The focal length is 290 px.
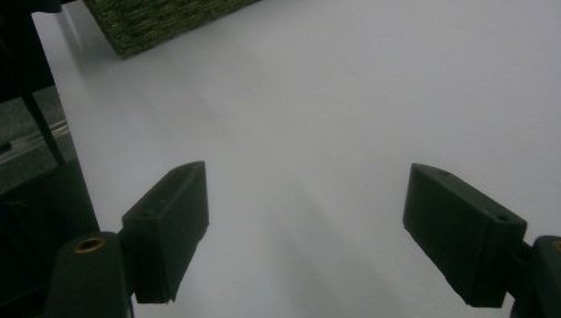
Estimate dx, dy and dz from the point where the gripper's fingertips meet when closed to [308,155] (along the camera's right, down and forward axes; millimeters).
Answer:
(13, -9, 108)

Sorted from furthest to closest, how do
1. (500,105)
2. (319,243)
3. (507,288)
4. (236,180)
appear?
(500,105) → (236,180) → (319,243) → (507,288)

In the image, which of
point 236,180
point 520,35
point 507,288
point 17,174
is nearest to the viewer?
point 507,288

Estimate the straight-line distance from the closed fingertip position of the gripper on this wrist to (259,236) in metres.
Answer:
0.089

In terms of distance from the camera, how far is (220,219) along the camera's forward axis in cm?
19.6

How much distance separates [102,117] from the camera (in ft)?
0.868

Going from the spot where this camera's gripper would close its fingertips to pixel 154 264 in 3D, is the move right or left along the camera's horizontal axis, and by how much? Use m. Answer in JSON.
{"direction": "left", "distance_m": 0.039}

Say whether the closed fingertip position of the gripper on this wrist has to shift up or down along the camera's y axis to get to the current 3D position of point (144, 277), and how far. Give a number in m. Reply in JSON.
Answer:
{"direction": "down", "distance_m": 0.022}

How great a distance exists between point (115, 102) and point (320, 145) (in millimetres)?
201

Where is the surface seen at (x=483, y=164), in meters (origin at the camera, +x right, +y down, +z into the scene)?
(0.145, 0.004, 0.203)

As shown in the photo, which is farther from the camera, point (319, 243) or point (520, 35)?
point (520, 35)

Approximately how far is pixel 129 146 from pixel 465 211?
0.798ft

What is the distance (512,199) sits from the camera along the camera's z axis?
187 mm

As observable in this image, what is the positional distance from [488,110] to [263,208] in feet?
0.651

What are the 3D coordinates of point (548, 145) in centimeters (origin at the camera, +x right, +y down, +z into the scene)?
(19.6, -1.0, 20.8)

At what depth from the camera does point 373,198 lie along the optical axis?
19.6 cm

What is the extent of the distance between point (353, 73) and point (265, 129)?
10.4cm

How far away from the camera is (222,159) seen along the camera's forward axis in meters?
0.225

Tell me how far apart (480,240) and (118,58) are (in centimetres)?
36.2

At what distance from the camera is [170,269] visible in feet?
0.232

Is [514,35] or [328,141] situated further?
[514,35]

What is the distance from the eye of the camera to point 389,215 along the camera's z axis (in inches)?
7.38

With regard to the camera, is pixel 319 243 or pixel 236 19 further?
pixel 236 19

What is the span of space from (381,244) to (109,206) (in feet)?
0.625

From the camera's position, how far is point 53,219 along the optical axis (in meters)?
0.263

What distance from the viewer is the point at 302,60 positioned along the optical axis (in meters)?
0.289

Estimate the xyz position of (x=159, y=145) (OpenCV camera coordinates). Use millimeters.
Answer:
(-100, -11, 239)
